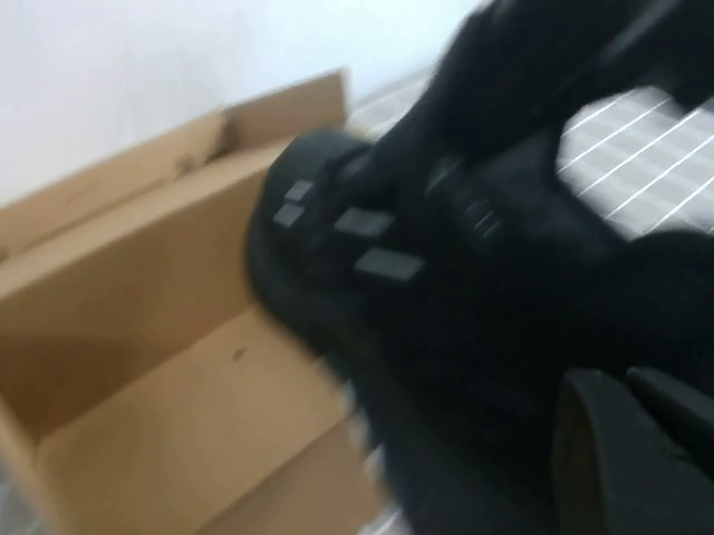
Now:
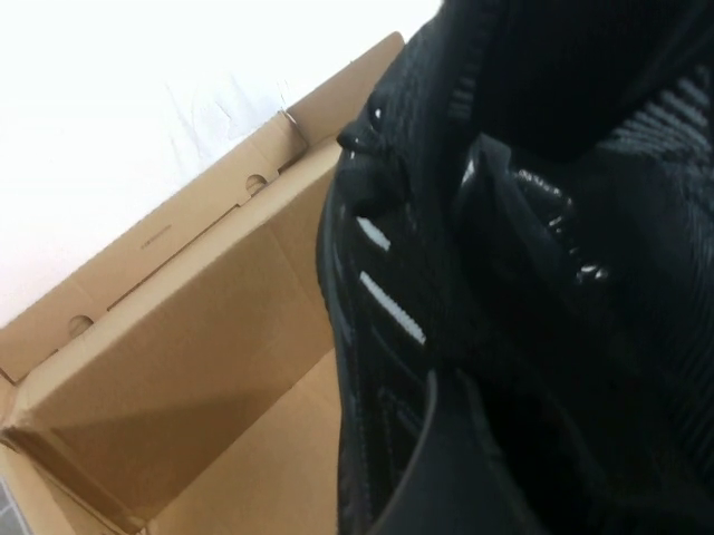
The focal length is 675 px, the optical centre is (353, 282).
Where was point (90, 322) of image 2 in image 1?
[6, 256]
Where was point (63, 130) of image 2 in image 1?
[21, 77]
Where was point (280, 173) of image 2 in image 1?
[207, 161]
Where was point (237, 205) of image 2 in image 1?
[160, 182]
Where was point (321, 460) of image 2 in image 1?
[208, 409]
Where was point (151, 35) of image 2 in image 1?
[121, 14]
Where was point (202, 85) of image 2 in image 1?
[154, 68]
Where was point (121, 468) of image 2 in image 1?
[32, 384]
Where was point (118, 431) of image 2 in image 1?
[39, 351]
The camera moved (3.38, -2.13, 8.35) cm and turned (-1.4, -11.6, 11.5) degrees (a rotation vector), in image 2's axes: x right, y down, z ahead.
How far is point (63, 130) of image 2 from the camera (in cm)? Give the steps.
Same point in image 1: (21, 77)
Lens distortion: small
Without the rotation = (21, 77) rotated by (1.4, 11.6, -11.5) degrees = (143, 128)
Shift in x = 143 - 63 = 80 px
Pixels from centre = 143 - 353 = -210 px
Depth = (focal length * move right - pixels from centre * move ahead) / shift = (675 * 3.38 - (-210) * 8.35) / 80 = (2281.5 - (-1753.5)) / 80 = 4035 / 80 = 50.4 cm
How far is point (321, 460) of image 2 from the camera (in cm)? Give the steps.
Same point in image 1: (208, 409)
Lens distortion: small
Without the rotation = (208, 409) rotated by (1.4, 11.6, -11.5) degrees = (372, 402)
Shift in y = 402 - 460 = -58 px
Pixels from centre = 402 - 282 = 120 px
Depth = (focal length * move down - pixels from centre * move ahead) / shift = (675 * (-2.13) - 120 * 8.35) / (-58) = (-1437.75 - 1002) / (-58) = -2439.75 / (-58) = 42.1 cm
